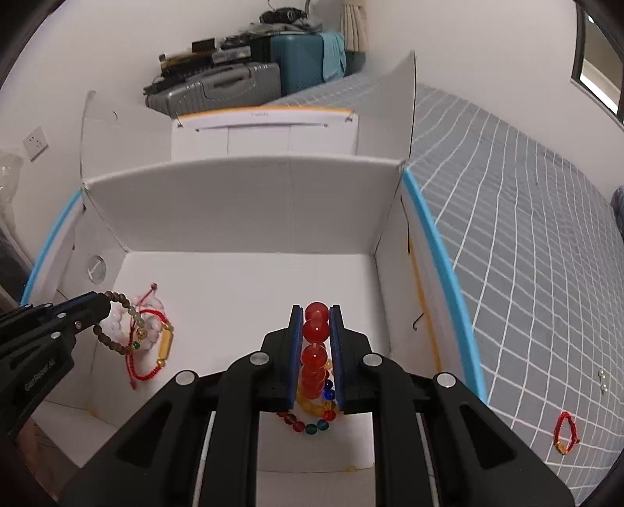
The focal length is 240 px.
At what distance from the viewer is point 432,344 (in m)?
0.12

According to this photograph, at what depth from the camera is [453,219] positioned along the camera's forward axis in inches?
13.12

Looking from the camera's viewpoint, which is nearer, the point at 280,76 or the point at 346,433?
the point at 346,433

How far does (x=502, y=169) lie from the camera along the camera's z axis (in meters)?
0.50

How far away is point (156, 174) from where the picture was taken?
170 millimetres

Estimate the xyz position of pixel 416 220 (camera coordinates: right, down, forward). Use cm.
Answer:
(6.8, -2.3, 15.5)

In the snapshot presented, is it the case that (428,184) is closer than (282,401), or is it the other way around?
(282,401)

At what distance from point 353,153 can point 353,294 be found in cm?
25.9

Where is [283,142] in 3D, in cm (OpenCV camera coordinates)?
(-5.9, -18.8, 37.3)

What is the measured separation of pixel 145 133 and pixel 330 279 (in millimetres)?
353

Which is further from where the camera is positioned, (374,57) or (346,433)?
(374,57)

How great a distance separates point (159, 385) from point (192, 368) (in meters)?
0.04

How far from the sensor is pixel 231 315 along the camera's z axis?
21.6cm

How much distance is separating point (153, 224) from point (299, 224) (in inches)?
6.38

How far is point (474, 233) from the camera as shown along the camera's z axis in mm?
318

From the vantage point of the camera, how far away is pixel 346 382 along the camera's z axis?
72mm

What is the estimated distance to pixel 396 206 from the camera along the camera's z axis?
194mm

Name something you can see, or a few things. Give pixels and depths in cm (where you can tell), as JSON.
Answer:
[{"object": "red bead bracelet", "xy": [315, 351]}, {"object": "brown wooden bead bracelet", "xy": [116, 327]}, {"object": "red cord bracelet", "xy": [150, 358]}, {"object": "open white cardboard box", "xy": [249, 203], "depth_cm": 20.5}, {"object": "grey checked bedcover", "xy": [526, 254]}, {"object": "multicoloured bead bracelet", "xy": [312, 428]}]
